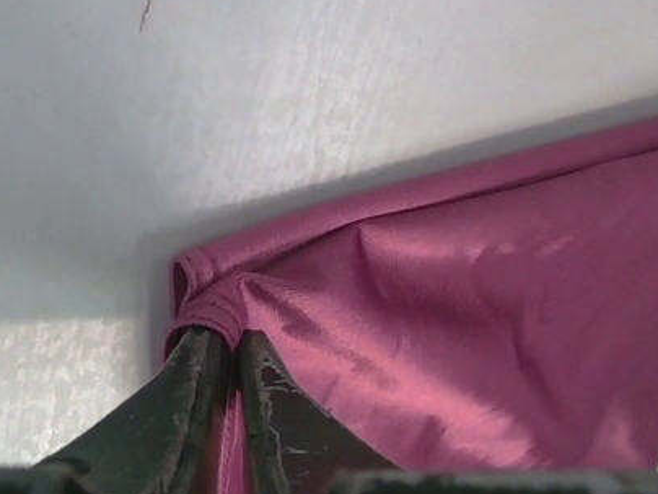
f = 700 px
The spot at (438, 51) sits 0.151 m from the camera.
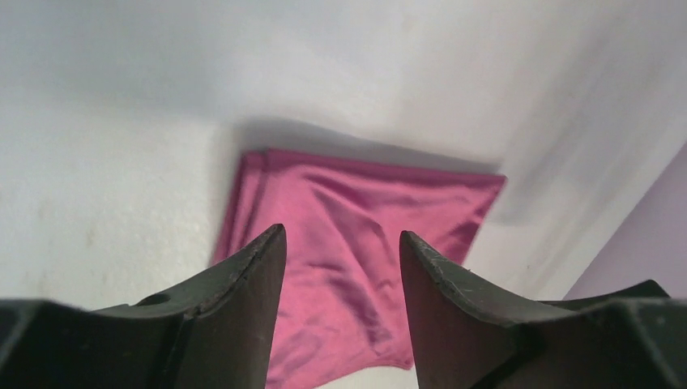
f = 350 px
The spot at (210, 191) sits 0.171 m from the camera.
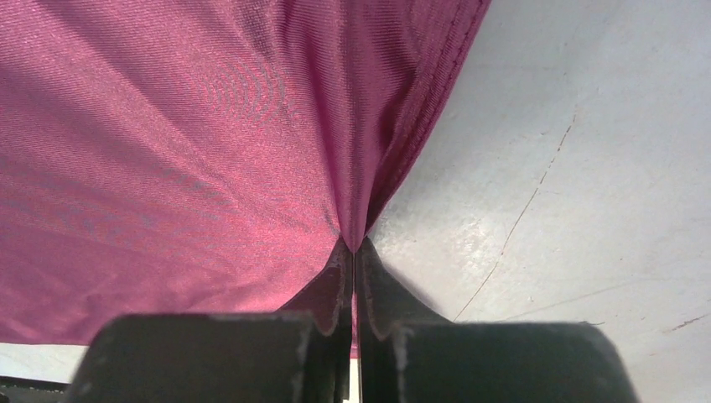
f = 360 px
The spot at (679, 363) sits 0.221 m from the camera.
